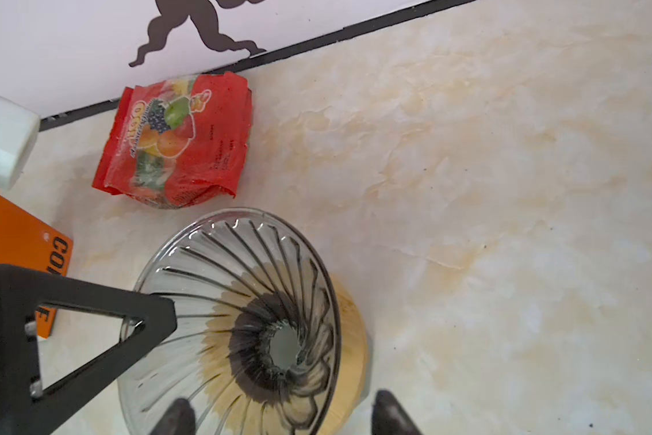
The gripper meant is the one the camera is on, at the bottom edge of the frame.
<question>The orange box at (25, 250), relative to the gripper: left side or right side?</question>
<answer>Left</answer>
<question>What's the remaining forward stroke to the dripper? (Unit: cm) A rough figure will do.</question>
<answer>10 cm</answer>
<question>I need to center on the dripper. Shift left or right?</question>
<answer>Left</answer>
<question>Would you need to slide right to line up with the red snack bag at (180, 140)?</question>
<answer>No</answer>
<question>Report the distance the orange box lies ahead of the fingertips along the gripper's heading. (Unit: cm) A rough figure will do.</question>
<answer>28 cm</answer>
